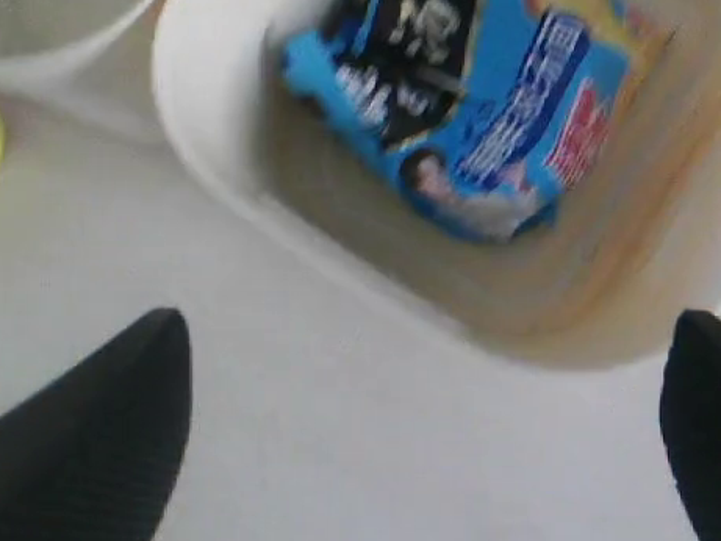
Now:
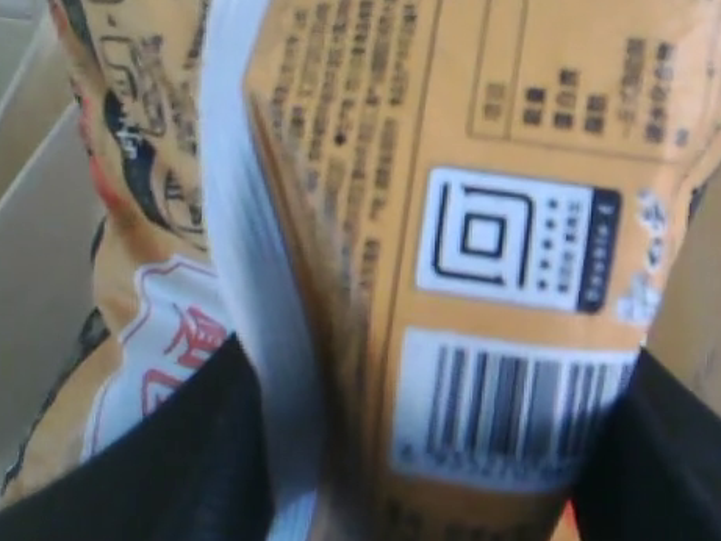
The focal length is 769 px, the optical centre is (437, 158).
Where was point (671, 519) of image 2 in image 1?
on the gripper
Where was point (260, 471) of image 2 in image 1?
on the gripper
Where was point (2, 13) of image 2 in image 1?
out of view
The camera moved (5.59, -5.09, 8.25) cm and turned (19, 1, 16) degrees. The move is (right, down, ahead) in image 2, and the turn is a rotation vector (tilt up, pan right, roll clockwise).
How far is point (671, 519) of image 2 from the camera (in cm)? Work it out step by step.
Same point in image 1: it moves with the camera, so can't triangulate
Depth by eye ≈ 6.7 cm
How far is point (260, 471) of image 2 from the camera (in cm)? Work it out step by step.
Same point in image 1: it moves with the camera, so can't triangulate
Depth by eye ≈ 7.8 cm
